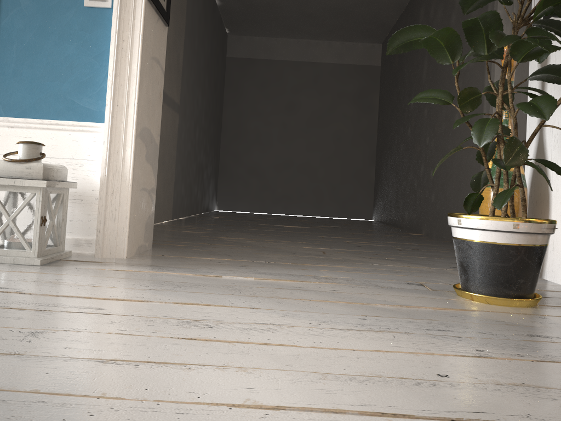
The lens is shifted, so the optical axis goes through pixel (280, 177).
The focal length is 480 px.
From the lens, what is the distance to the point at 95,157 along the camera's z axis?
7.18ft

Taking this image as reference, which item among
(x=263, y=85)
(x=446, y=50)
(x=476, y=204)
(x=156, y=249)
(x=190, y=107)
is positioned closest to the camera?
(x=446, y=50)

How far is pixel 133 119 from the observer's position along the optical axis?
2.17 metres

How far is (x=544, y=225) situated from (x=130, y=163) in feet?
5.44

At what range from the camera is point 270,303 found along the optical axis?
1.44 meters

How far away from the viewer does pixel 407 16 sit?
6485mm

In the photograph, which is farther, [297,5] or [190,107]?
[297,5]

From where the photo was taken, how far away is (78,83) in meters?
2.20

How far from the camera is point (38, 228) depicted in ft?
6.08

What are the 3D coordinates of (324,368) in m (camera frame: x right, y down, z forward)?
(0.08, 0.36, 0.92)

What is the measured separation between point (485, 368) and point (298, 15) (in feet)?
22.4

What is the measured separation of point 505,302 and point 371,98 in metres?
6.90

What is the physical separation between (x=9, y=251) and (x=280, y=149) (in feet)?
21.3

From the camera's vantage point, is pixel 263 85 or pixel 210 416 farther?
pixel 263 85

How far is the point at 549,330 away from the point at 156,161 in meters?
1.91

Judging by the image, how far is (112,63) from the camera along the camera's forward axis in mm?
2150

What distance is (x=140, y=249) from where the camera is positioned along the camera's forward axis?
7.72 feet

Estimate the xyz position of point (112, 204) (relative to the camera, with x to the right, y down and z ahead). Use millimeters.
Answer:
(-744, 119, 2147)

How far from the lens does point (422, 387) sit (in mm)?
850

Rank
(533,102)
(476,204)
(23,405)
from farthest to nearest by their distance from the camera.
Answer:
1. (476,204)
2. (533,102)
3. (23,405)

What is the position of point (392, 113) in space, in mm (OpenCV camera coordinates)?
(1634, -927, 7071)

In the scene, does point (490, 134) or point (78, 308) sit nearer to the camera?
point (78, 308)

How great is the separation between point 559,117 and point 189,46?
3953 millimetres
